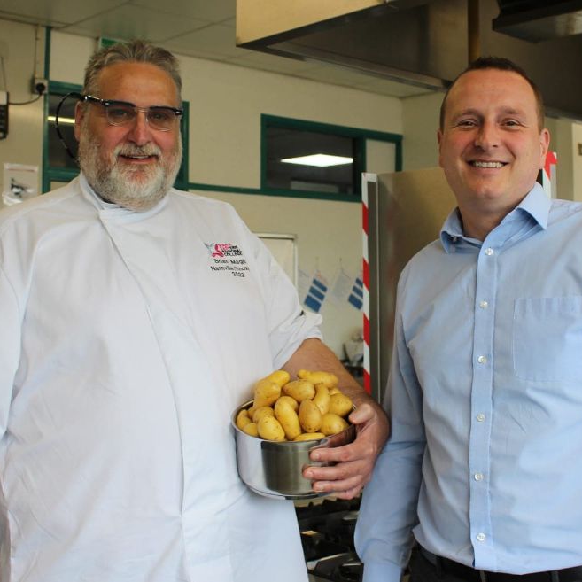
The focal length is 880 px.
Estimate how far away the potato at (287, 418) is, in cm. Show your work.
Edge pixels: (278, 399), (297, 438)
Actual span ≈ 7.7 cm
Span in the image = √((297 - 278)² + (438 - 399)²) = 43 px
Depth = focal length × actual span / span in the image = 880 × 7.7 / 43 = 157.6 cm
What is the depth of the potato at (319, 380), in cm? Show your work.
Edge pixels: (300, 373), (338, 380)
Actual span ≈ 7.4 cm
Span in the image = √((338 - 300)² + (380 - 373)²) = 39 px
Depth = focal length × actual span / span in the image = 880 × 7.4 / 39 = 167.0 cm
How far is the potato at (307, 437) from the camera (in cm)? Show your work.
Edge pixels: (294, 438), (325, 437)
Actual span ≈ 5.4 cm
Span in the image = √((325 - 294)² + (438 - 437)²) = 31 px
Depth = focal length × actual span / span in the image = 880 × 5.4 / 31 = 153.3 cm
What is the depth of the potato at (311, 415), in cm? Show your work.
Edge pixels: (310, 400), (310, 433)
Actual span ≈ 5.9 cm
Span in the image = 433 - 400 = 33 px
Depth = focal length × actual span / span in the image = 880 × 5.9 / 33 = 157.3 cm
